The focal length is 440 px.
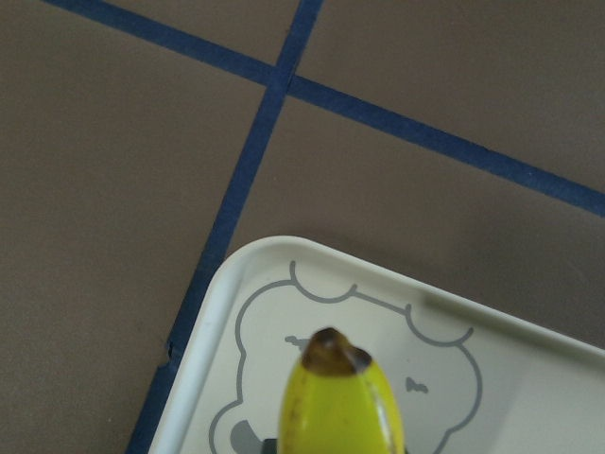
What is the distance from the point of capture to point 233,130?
0.661 ft

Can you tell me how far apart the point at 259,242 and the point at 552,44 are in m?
0.16

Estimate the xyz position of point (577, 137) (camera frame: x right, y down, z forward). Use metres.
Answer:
(0.123, -0.041, 0.197)

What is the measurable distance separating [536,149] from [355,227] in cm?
8.8

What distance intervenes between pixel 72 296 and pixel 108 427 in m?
0.06

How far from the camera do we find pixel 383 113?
0.654 feet

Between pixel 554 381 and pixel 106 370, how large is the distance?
0.20 metres

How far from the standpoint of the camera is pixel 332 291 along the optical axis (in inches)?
7.74

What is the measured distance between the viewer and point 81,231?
0.20 meters

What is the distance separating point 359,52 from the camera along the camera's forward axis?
20.0 cm

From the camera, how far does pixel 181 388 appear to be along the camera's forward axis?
194mm

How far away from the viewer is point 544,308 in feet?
0.64

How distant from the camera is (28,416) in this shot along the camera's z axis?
202 mm

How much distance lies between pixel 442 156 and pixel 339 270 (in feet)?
0.23

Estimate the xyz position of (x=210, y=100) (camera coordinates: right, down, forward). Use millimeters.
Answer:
(-43, -59, 202)

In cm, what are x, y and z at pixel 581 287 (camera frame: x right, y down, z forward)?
(12.4, 2.6, 19.5)

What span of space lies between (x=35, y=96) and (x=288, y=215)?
131 millimetres

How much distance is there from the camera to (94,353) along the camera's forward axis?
201 mm
